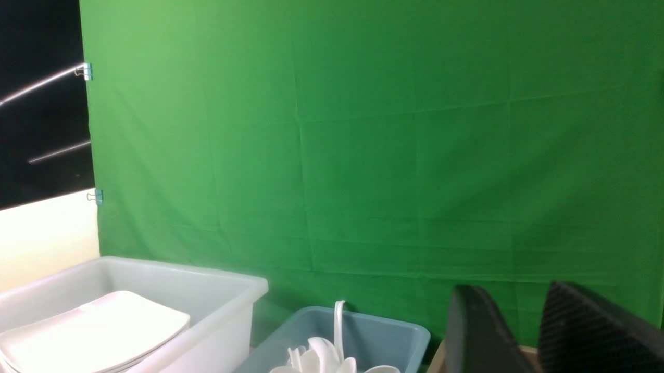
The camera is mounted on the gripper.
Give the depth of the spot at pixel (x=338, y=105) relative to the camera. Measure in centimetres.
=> 72.8 centimetres from the camera.
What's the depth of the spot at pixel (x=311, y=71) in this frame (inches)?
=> 29.0 inches or so.
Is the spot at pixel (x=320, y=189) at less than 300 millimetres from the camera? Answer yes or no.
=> No
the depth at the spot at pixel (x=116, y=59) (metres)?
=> Somewhere near 0.911 metres.
